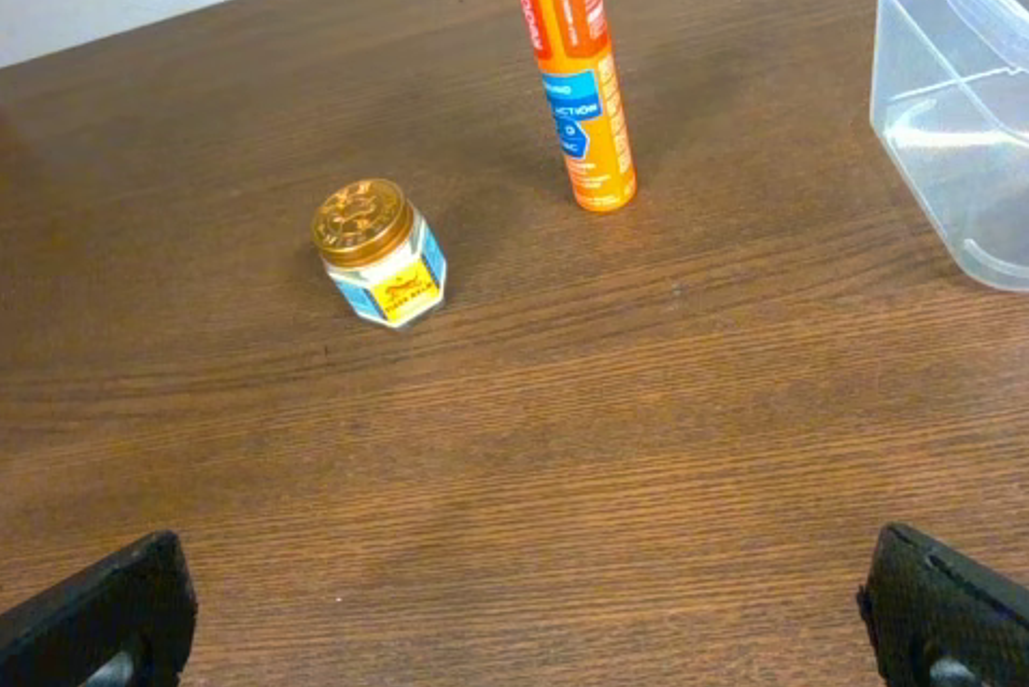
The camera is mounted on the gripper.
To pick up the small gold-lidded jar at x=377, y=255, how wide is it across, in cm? 4 cm
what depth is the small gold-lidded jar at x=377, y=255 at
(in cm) 26 cm
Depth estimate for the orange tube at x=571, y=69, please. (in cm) 25 cm
